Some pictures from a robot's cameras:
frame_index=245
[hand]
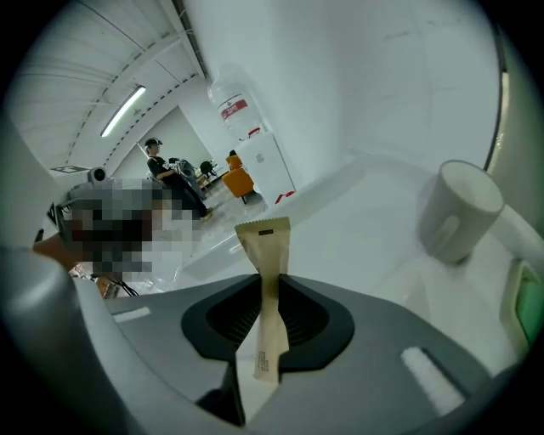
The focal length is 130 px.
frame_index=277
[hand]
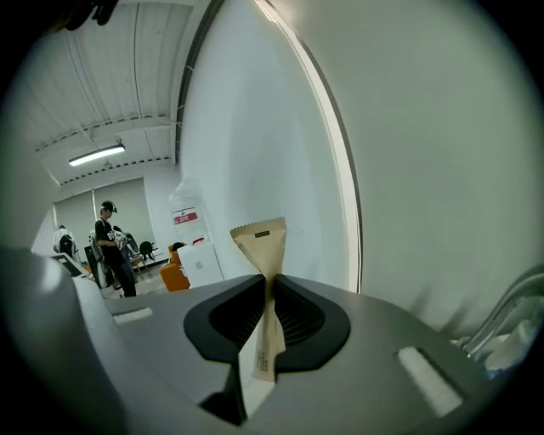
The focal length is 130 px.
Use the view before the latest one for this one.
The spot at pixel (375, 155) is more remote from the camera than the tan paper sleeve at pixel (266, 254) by 0.1 m.
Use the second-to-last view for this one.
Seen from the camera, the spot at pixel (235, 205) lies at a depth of 2.1 m.
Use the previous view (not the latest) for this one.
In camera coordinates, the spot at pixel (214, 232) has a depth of 1.9 m.
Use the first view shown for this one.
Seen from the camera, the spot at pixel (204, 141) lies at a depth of 3.4 m.
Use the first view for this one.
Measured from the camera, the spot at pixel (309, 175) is 0.6 m away.
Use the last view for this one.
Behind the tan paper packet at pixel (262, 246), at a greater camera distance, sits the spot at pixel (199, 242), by 0.9 m.
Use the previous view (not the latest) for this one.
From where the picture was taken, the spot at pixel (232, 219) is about 1.9 m away.
